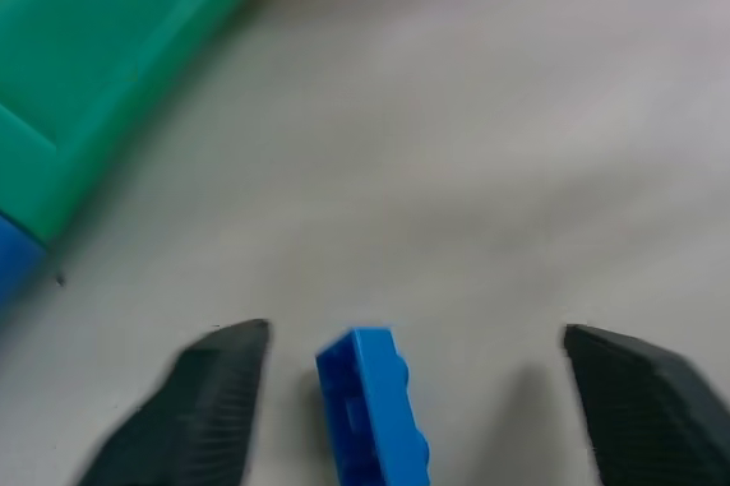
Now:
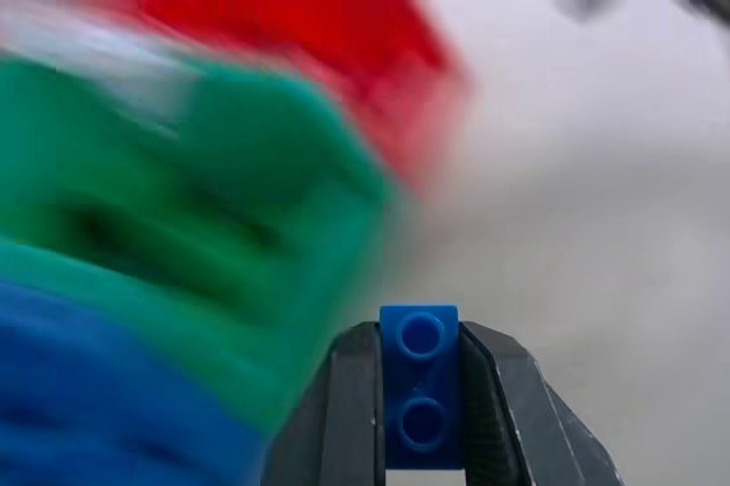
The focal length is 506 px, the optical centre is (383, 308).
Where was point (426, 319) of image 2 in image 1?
moved
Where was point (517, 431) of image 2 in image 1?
on the gripper
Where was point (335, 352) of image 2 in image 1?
on the gripper
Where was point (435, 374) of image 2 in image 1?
moved
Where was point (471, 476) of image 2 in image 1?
on the gripper
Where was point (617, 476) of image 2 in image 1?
on the gripper
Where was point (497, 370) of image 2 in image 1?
on the gripper
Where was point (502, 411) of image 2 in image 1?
on the gripper
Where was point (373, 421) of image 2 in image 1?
on the gripper
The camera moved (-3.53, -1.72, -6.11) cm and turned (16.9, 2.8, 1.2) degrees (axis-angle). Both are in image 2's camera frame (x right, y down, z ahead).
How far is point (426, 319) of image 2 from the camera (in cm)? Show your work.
In image 1: it moved, so can't triangulate
Depth ≈ 9.2 cm
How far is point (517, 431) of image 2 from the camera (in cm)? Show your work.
In image 1: it moves with the camera, so can't triangulate
Depth ≈ 6.3 cm
